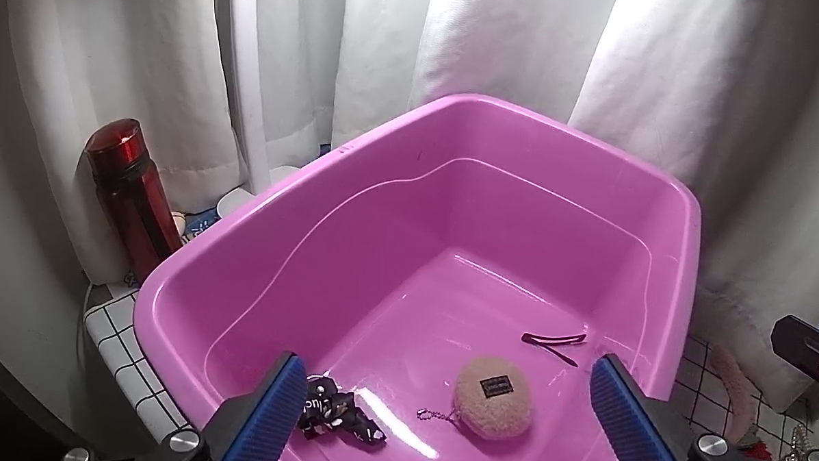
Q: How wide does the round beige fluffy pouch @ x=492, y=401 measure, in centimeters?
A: 6.4 centimeters.
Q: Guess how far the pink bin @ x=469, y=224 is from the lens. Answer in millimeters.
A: 463 millimeters.
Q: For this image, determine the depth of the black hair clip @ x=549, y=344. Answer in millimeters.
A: 414 millimeters.
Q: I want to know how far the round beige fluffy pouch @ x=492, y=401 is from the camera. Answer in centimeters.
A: 31.7 centimeters.
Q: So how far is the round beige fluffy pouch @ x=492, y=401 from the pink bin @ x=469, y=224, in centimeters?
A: 20.7 centimeters.
